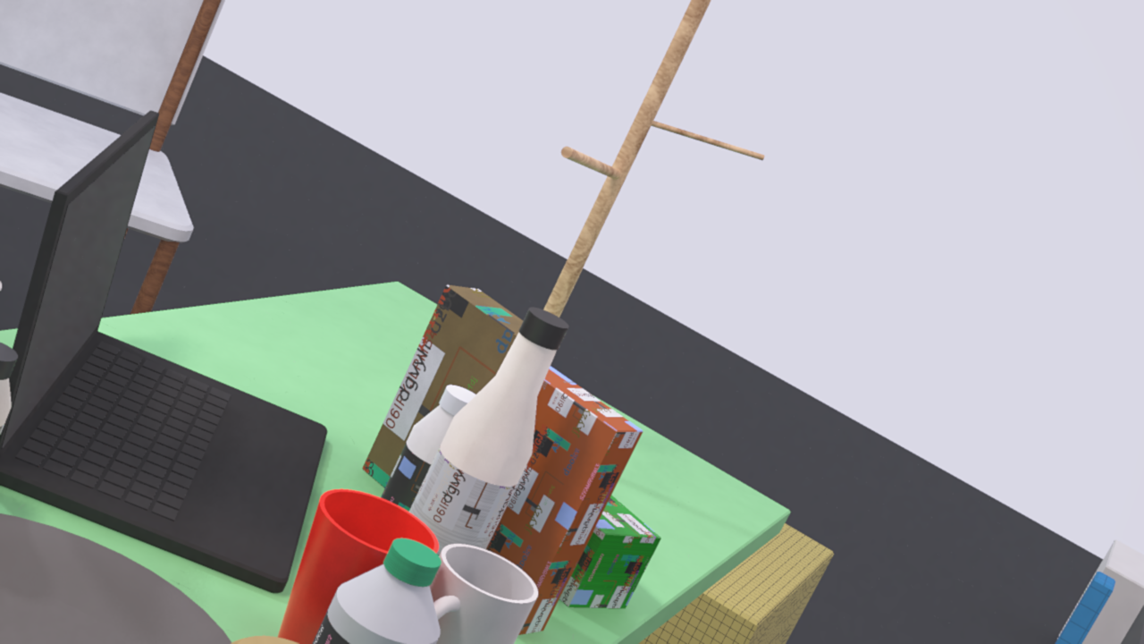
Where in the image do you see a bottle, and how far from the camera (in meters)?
(490, 442), 1.171 meters

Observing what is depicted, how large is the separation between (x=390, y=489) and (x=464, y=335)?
5.65 inches

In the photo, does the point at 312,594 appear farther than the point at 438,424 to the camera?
No

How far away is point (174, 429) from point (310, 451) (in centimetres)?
12.3

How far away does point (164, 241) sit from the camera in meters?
2.63

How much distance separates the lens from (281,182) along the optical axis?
5.10 m

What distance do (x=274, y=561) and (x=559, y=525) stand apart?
0.20 metres

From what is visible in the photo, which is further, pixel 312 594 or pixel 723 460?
pixel 723 460

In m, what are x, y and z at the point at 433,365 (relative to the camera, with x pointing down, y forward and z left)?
(0.035, 1.380, 0.110)

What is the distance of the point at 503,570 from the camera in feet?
3.76

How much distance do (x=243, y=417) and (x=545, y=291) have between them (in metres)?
3.96

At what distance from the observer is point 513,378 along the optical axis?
46.21 inches

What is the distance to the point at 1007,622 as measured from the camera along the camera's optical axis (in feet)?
14.05

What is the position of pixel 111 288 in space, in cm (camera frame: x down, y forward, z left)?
(-7.0, 363.4, 96.9)

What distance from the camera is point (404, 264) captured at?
191.87 inches

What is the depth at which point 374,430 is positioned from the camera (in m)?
1.51

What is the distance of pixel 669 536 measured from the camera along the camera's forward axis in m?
1.60

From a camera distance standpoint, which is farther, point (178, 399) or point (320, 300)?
point (320, 300)
